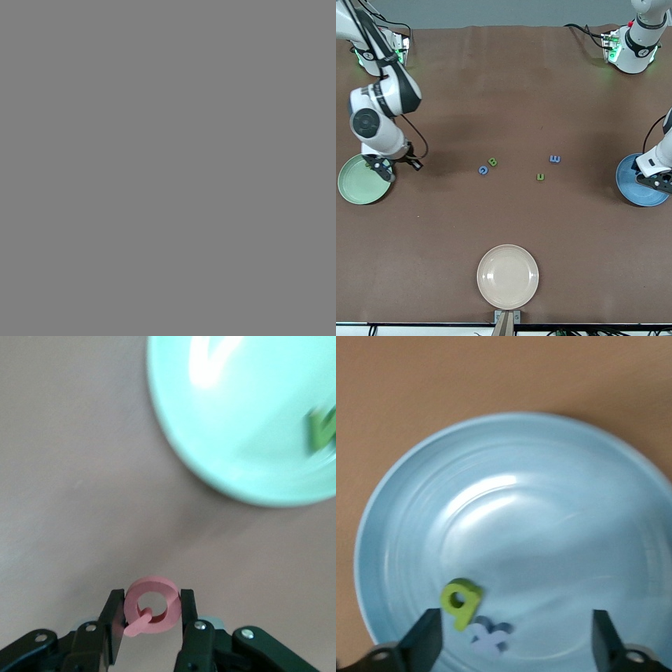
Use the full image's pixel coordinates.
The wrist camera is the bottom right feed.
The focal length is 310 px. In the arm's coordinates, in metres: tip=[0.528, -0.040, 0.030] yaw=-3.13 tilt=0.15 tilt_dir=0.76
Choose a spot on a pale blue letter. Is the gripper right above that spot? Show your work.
Pale blue letter: at (489, 636)
Going straight down, the gripper lands at: (525, 602)
Error right in the image ~ -0.023 m
Error up in the image ~ -0.022 m
Image right, in the arm's axes = (cos(yaw), sin(yaw)) = (cos(-3.13), sin(-3.13)) = (-1.000, -0.012)
Image up, in the arm's axes = (-sin(yaw), cos(yaw)) = (0.012, -1.000)
Move = error right * image right + error up * image up = -0.023 * (-1.000, -0.012) + (-0.022) * (0.012, -1.000) = (0.023, 0.022) m
Target = tip + move = (0.528, -0.040) + (0.023, 0.022) = (0.551, -0.018) m
Length of the move = sqrt(0.023**2 + 0.022**2) = 0.032 m
Lined up (within 0.02 m)? 0.032 >= 0.02, so no
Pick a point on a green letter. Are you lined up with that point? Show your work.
Green letter: at (462, 601)
Going straight down, the gripper lands at: (525, 602)
Error right in the image ~ -0.042 m
Error up in the image ~ -0.001 m
Image right, in the arm's axes = (cos(yaw), sin(yaw)) = (cos(-3.13), sin(-3.13)) = (-1.000, -0.012)
Image up, in the arm's axes = (-sin(yaw), cos(yaw)) = (0.012, -1.000)
Move = error right * image right + error up * image up = -0.042 * (-1.000, -0.012) + (-0.001) * (0.012, -1.000) = (0.042, 0.002) m
Target = tip + move = (0.528, -0.040) + (0.042, 0.002) = (0.570, -0.038) m
Length of the move = sqrt(0.042**2 + 0.002**2) = 0.042 m
Lined up (within 0.02 m)? 0.042 >= 0.02, so no
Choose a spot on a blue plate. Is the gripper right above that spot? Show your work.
Blue plate: at (635, 521)
Going straight down, the gripper lands at: (525, 602)
Error right in the image ~ 0.066 m
Error up in the image ~ 0.055 m
Image right, in the arm's axes = (cos(yaw), sin(yaw)) = (cos(-3.13), sin(-3.13)) = (-1.000, -0.012)
Image up, in the arm's axes = (-sin(yaw), cos(yaw)) = (0.012, -1.000)
Move = error right * image right + error up * image up = 0.066 * (-1.000, -0.012) + 0.055 * (0.012, -1.000) = (-0.065, -0.056) m
Target = tip + move = (0.528, -0.040) + (-0.065, -0.056) = (0.463, -0.096) m
Length of the move = sqrt((-0.065)**2 + (-0.056)**2) = 0.086 m
Lined up (within 0.02 m)? 0.086 >= 0.02, so no
